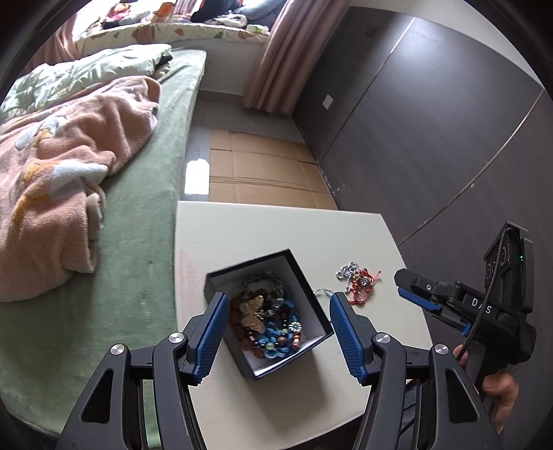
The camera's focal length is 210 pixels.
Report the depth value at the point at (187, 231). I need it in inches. That's 10.8 in.
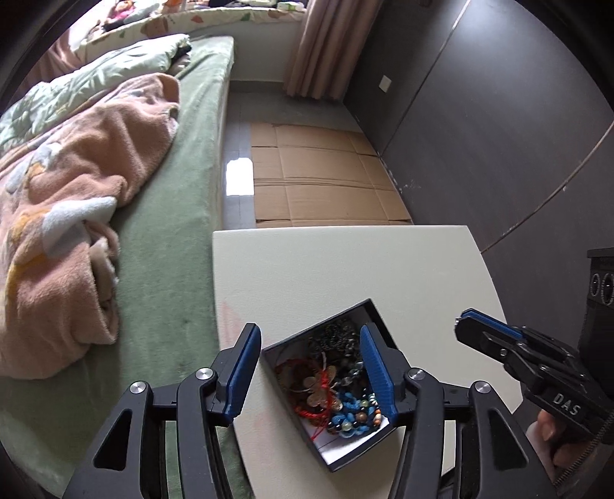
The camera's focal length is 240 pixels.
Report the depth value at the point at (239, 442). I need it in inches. That's 6.5 in.
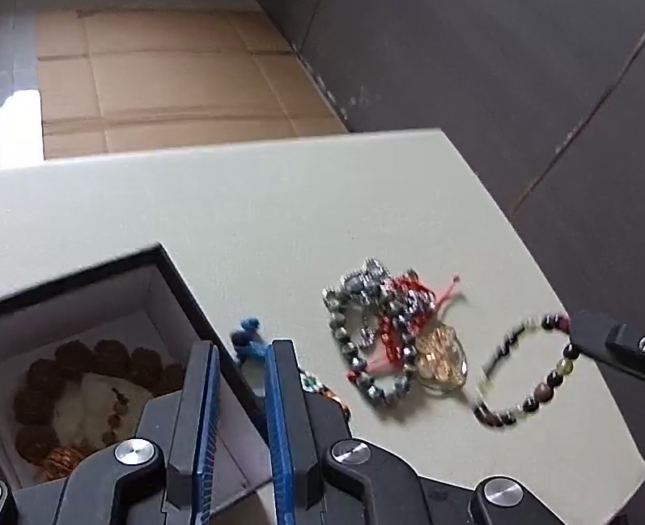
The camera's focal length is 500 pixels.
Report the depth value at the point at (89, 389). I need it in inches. That's 8.0 in.
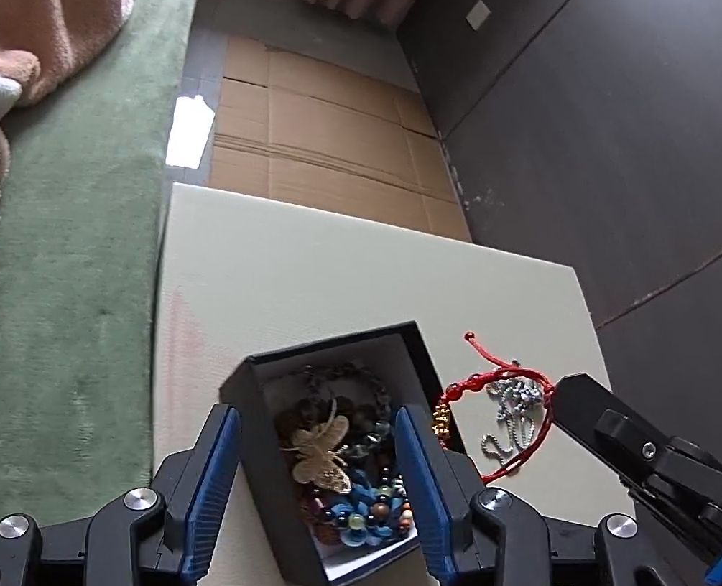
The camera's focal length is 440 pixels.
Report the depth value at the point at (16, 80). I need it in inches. That's 7.9 in.
